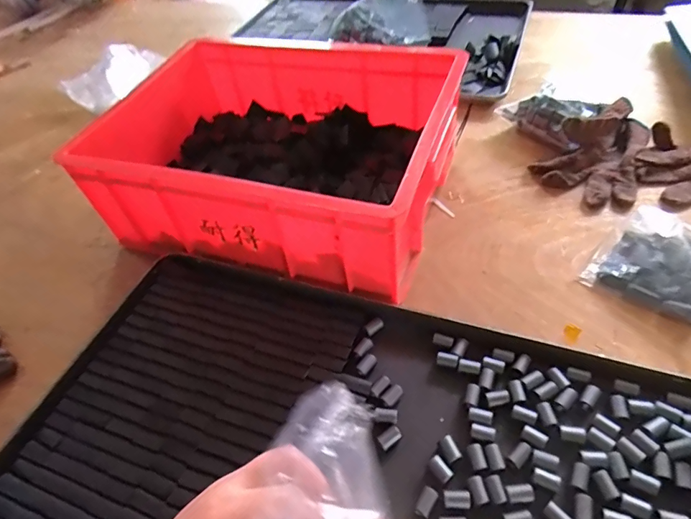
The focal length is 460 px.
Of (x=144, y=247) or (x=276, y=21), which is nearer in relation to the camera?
(x=144, y=247)

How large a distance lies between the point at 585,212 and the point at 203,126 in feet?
1.833

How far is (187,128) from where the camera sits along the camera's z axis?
27.03 inches

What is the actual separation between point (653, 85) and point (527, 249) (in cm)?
47.0

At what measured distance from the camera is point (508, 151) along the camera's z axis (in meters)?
0.658

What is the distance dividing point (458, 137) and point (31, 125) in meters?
0.792

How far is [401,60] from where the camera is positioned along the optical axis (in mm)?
580

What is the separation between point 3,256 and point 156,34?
2.438 feet

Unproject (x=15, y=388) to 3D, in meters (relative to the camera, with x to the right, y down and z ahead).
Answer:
(-0.350, 0.137, 0.485)

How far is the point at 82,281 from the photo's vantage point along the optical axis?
0.614m

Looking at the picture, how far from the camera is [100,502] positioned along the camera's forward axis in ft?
1.262

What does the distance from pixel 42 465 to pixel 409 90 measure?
0.578 metres

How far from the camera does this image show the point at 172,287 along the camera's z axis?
53.8 centimetres

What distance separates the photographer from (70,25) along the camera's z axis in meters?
1.154

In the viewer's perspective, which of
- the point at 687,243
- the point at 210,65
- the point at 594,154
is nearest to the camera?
the point at 687,243

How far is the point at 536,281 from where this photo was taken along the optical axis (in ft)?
1.662

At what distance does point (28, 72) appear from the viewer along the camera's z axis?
104.0 centimetres

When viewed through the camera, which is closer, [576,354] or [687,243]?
[576,354]

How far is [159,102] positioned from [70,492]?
18.46 inches

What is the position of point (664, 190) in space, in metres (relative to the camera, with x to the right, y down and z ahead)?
(0.397, -0.086, 0.570)

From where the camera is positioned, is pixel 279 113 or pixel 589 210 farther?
pixel 279 113

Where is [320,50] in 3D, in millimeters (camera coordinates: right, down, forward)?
(-33, -281, 615)

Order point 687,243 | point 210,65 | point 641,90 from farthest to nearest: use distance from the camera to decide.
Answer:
point 641,90, point 210,65, point 687,243
